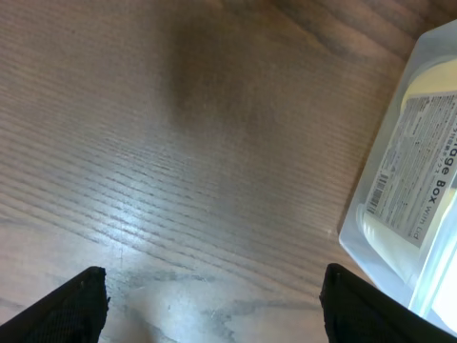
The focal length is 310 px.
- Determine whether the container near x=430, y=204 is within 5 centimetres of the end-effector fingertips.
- no
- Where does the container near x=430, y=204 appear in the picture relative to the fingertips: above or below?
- above
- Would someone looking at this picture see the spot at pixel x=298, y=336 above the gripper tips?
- no
